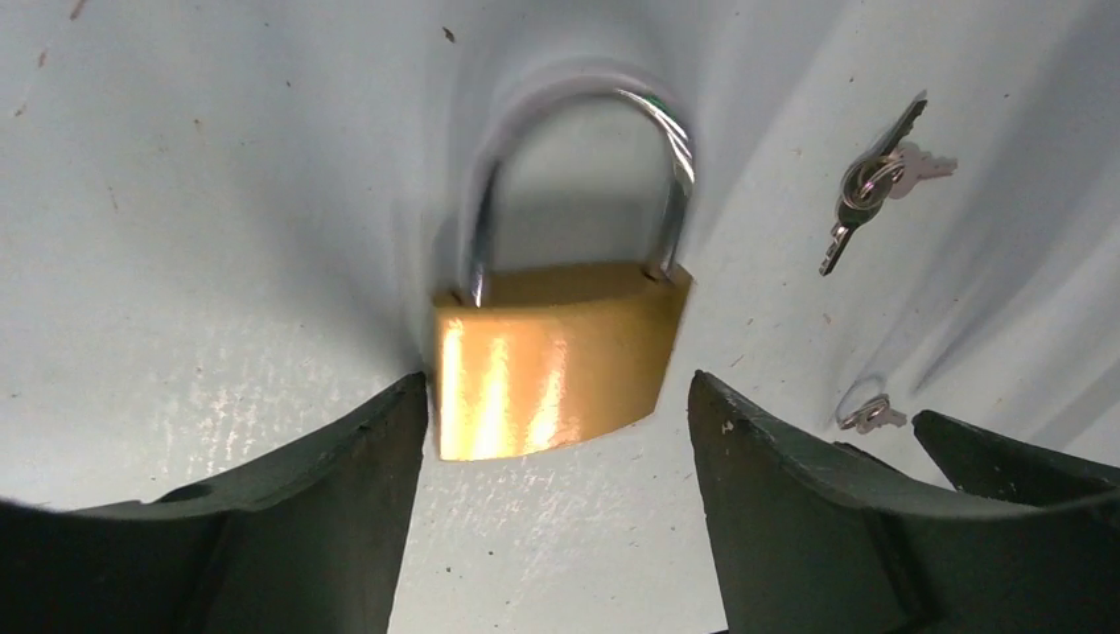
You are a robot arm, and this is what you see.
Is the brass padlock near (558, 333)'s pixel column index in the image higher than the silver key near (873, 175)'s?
no

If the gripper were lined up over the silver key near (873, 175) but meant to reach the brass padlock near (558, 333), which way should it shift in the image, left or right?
left

